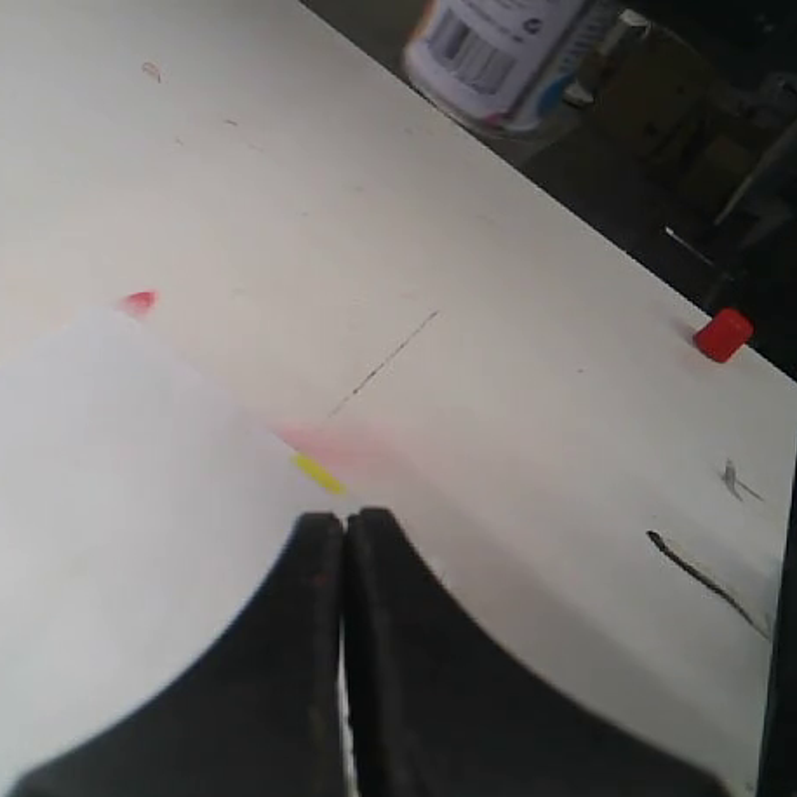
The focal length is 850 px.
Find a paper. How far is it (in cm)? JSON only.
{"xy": [9, 575], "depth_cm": 33.2}
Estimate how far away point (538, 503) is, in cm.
51.0
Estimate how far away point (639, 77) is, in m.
3.451
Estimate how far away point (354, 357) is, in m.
0.524
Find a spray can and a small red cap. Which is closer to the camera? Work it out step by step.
Spray can: pixel (496, 61), depth ≈ 24.8 cm
Small red cap: pixel (728, 331), depth ≈ 74.0 cm
Compare the depths: 24.8 < 74.0
Answer: spray can
